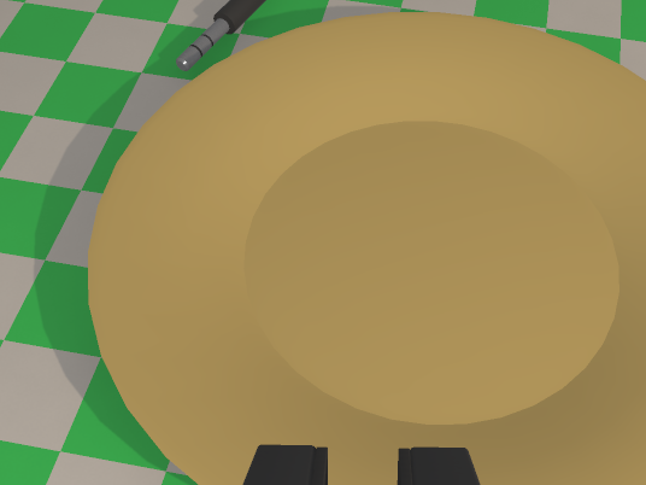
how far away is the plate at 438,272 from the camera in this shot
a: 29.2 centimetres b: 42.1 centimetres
a
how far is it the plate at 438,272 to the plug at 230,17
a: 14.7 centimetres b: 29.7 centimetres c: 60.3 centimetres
a
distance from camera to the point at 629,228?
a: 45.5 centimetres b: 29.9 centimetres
b
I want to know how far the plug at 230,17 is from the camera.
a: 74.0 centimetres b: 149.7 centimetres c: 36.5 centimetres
c
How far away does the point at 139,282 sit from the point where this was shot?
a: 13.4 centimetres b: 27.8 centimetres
b
